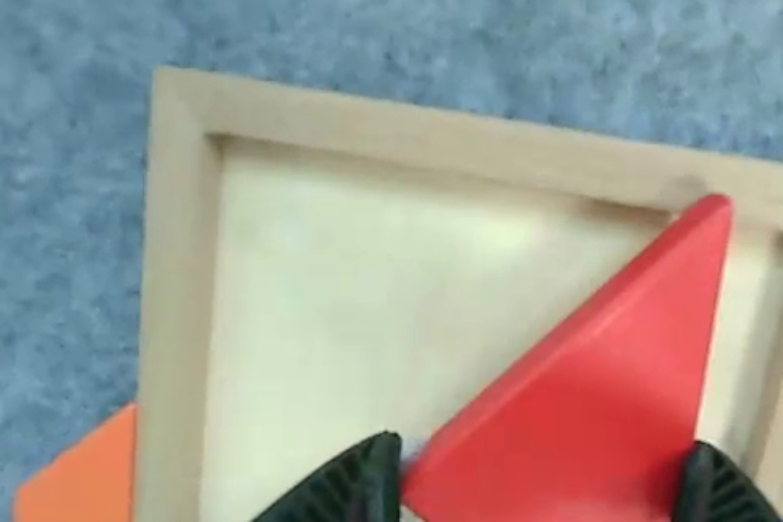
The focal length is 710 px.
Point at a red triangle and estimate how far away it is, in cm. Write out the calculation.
Pixel: (549, 481)
Edge pixels: (461, 411), (686, 449)
Span in pixels = √((686 - 461)² + (449 - 411)²) = 228 px
True span ≈ 3.6 cm
Distance = focal length × true span / span in pixels = 710 × 3.6 / 228 = 11.2 cm
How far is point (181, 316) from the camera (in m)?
0.13
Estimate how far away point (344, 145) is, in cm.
11.9
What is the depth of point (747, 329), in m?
0.12
